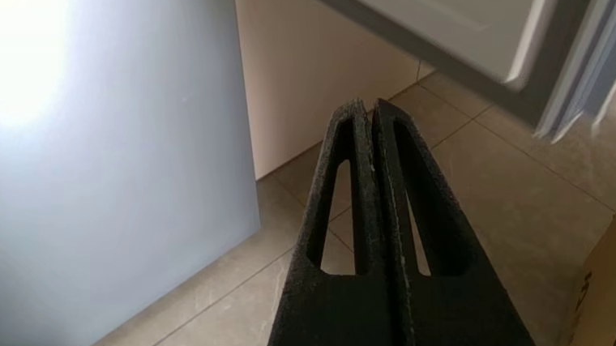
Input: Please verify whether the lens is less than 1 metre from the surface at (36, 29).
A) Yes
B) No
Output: A
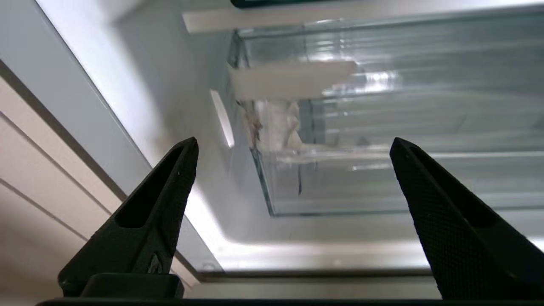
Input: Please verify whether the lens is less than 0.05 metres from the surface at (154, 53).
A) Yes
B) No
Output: B
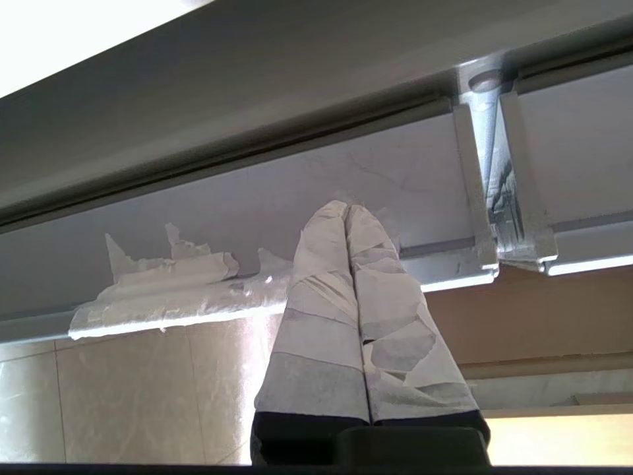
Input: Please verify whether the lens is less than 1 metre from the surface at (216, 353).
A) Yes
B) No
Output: B
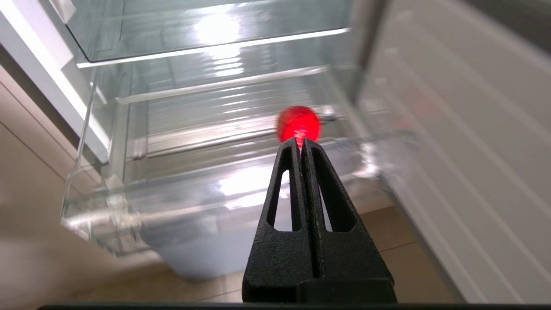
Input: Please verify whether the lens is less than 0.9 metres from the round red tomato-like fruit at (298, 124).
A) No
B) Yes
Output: B
